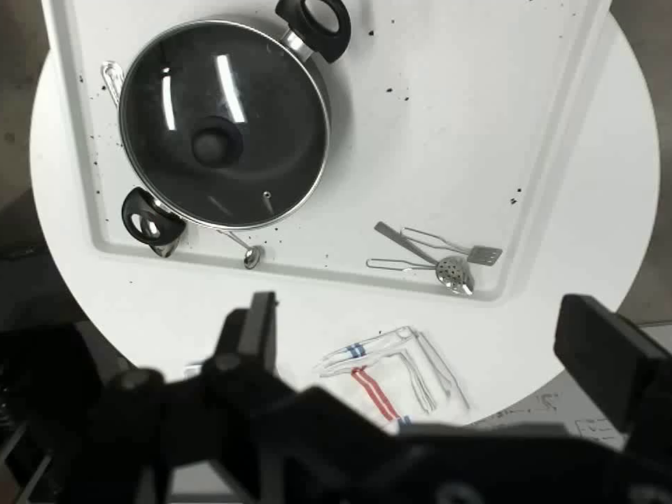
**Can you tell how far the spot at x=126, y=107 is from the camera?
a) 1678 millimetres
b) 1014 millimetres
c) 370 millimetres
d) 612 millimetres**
d

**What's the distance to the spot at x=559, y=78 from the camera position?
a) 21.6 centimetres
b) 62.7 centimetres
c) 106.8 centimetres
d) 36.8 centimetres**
b

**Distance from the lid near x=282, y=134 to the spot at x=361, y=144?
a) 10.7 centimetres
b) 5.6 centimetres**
a

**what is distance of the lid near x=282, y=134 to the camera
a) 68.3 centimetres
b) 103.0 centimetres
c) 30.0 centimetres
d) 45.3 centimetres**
a

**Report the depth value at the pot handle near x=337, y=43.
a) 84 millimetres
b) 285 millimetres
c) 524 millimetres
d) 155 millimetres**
c

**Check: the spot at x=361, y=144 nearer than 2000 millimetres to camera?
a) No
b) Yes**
b

